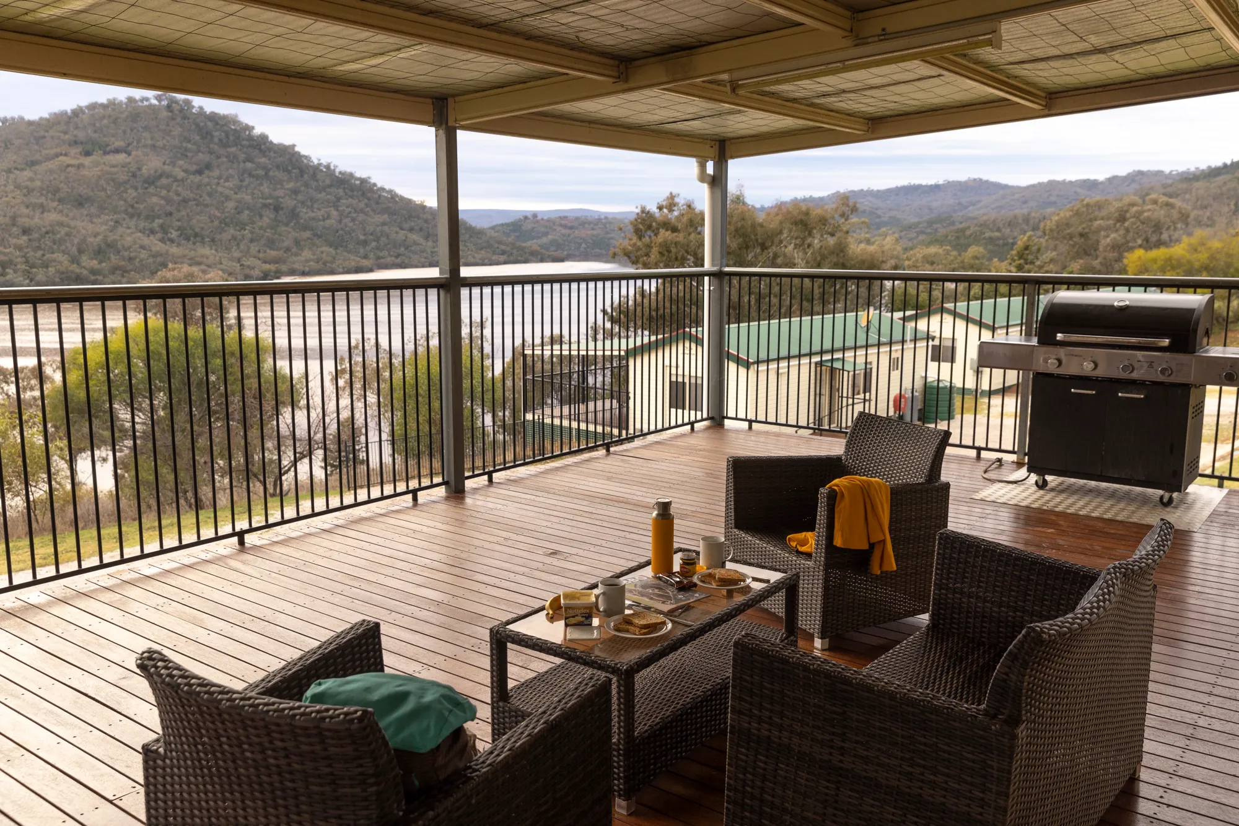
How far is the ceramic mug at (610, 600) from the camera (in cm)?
255.1
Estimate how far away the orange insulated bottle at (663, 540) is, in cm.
290.4
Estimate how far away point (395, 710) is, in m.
1.51
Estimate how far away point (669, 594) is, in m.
2.73
